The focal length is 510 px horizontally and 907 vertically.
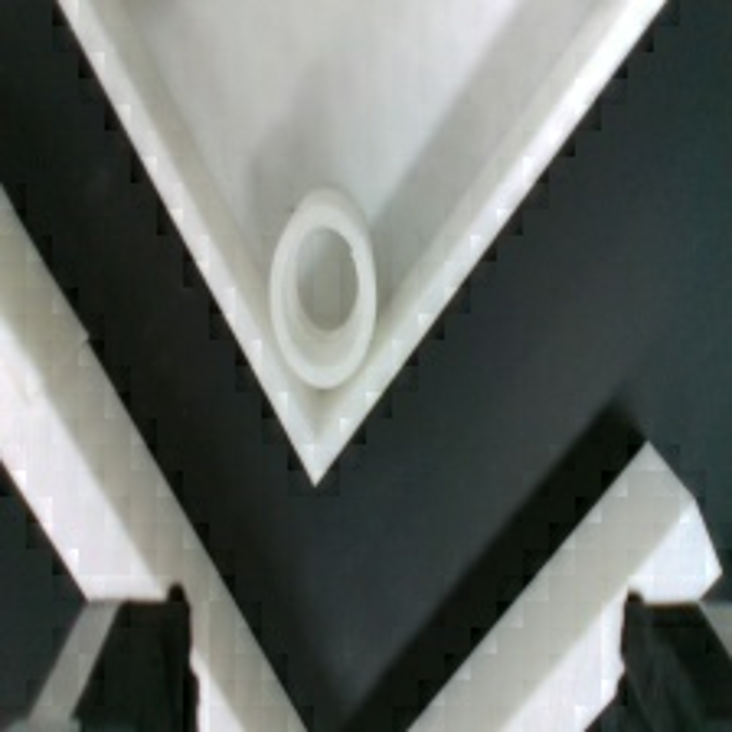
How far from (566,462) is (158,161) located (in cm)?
17.1

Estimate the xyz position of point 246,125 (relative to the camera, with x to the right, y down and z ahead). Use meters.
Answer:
(-0.047, -0.049, 0.194)

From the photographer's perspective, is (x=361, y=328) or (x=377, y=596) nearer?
(x=361, y=328)

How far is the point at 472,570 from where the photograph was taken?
8.86 inches

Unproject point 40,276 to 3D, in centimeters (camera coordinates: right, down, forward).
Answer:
(-12.4, -1.8, 19.4)

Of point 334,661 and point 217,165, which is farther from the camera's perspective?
point 334,661

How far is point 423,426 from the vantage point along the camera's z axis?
21.4 centimetres

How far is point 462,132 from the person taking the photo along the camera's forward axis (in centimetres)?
19.8

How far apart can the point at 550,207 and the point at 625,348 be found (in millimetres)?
47

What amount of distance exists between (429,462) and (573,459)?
6.1cm

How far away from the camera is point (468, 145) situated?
0.20 metres

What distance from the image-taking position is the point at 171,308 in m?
0.20

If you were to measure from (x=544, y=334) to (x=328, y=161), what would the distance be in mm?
95

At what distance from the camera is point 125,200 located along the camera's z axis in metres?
0.20

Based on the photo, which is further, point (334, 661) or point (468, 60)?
point (334, 661)

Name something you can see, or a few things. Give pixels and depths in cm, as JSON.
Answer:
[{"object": "tray", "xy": [197, 197], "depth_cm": 17.4}]

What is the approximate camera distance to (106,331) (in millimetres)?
202

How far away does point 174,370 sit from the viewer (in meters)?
0.21
